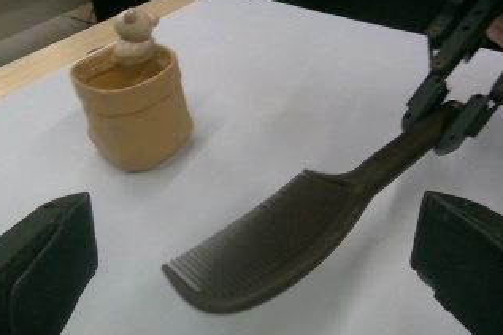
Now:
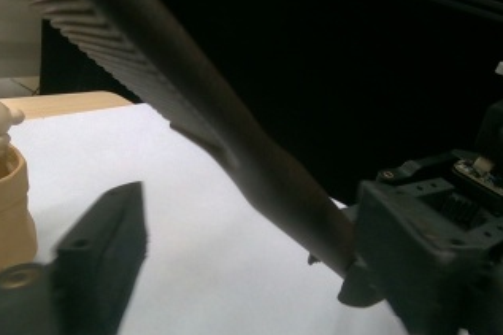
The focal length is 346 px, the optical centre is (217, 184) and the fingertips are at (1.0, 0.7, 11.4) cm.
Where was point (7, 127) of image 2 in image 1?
[150, 31]
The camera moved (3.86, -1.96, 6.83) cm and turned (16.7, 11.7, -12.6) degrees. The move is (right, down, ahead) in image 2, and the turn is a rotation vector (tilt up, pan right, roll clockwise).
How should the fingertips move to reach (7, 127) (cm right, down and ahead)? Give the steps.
Match in image 1: (150, 31)
Lens distortion: small
Corrected for the turn = (150, 31) rotated by (-16.7, -11.7, 12.6) degrees = (106, 118)
Parallax in x = 106 - 7 = 99 px
Pixels from centre = 106 - 217 = -111 px
Depth = (focal length * move right - pixels from centre * move ahead) / parallax = (346 * 3.86 - (-111) * 6.83) / 99 = (1335.56 - (-758.13)) / 99 = 2093.69 / 99 = 21.1 cm
Right of the camera ~ -13.0 cm
Down from the camera ~ -3.5 cm
From the fingertips = (right, down, depth) - fingertips = (-13.0, -3.5, 21.1) - (1.0, 0.7, 11.4) = (-14.0, -4.2, 9.7) cm
Between the fingers? no
